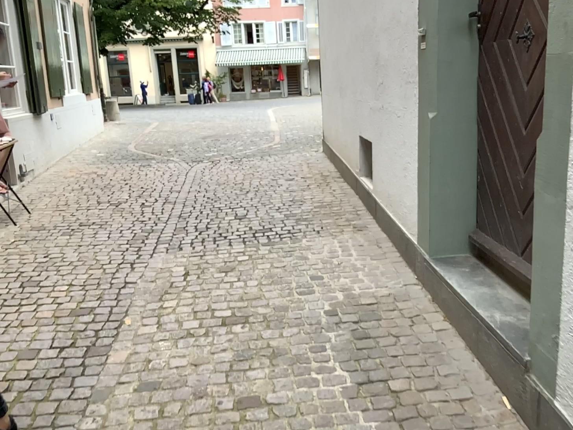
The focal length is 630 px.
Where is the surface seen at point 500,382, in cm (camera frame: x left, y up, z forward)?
(-85, -66, 245)

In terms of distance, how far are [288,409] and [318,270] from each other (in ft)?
5.08

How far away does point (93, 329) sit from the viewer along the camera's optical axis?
10.9ft

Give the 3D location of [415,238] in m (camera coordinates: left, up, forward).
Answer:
(-0.75, -0.14, 3.63)

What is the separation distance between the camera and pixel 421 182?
11.3 feet

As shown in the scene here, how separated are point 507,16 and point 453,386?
5.47ft

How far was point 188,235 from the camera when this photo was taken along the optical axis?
4.90 meters

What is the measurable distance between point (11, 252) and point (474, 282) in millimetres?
3409

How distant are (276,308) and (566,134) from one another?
193 cm

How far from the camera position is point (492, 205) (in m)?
3.22

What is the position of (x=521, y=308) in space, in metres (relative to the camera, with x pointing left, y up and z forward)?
(-0.98, -0.39, 2.58)

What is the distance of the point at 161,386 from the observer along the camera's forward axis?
272 centimetres

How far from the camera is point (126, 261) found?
438 centimetres

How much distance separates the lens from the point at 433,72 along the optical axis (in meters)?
3.31

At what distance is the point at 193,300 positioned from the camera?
361 centimetres

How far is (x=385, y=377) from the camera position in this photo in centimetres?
264

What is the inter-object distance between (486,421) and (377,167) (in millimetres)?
2790

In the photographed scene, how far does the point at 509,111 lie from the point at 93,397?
2252mm
